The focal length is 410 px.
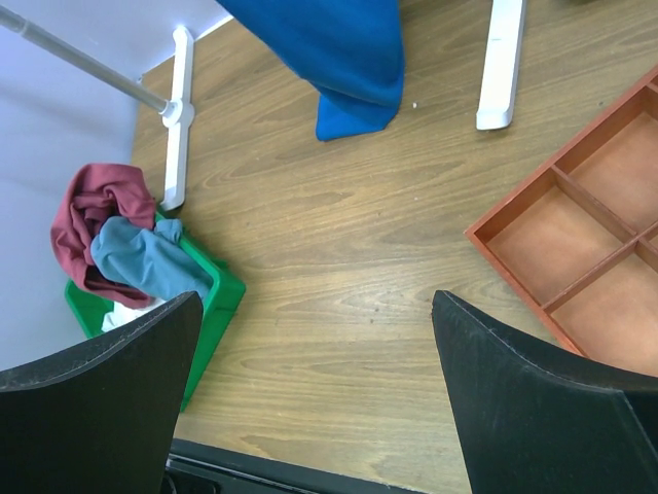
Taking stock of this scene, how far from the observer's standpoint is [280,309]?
52.1 cm

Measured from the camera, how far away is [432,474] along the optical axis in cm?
37.7

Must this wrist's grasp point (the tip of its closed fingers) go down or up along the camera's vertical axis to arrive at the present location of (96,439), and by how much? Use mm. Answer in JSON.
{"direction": "down", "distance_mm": 20}

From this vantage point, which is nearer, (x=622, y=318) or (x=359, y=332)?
(x=622, y=318)

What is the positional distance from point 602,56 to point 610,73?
0.065 ft

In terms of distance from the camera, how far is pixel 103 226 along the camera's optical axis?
0.58 meters

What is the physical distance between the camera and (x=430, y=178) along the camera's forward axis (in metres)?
0.44

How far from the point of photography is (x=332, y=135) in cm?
52.0

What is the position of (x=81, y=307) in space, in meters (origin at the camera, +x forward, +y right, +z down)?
(0.716, -0.448, 0.104)

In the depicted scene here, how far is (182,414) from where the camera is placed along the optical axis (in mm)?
587

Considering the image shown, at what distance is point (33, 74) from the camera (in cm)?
73.8

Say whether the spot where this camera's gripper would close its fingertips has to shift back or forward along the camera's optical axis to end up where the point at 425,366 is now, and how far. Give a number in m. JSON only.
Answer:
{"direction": "forward", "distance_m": 0.252}

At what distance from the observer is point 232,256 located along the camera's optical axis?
591mm

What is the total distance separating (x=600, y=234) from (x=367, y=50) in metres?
0.27

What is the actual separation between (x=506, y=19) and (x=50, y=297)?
0.82m

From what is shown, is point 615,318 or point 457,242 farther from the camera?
point 457,242

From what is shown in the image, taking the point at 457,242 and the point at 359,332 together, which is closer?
the point at 457,242

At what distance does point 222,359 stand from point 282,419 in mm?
131

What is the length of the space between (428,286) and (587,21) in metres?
0.29

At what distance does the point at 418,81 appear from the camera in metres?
0.47

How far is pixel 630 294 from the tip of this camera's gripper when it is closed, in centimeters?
29.5

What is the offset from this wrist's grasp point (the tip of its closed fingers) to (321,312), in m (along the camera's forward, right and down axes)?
(0.334, -0.007, 0.056)

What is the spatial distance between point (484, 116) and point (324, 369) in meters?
0.32

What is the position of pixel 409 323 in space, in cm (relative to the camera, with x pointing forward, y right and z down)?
(41.9, 8.1, 7.7)

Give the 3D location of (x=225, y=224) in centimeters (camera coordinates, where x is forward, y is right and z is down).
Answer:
(61.5, -16.2, -3.7)

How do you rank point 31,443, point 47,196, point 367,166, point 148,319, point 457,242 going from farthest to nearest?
point 47,196 → point 367,166 → point 457,242 → point 148,319 → point 31,443

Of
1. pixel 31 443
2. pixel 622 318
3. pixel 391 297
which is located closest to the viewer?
pixel 31 443
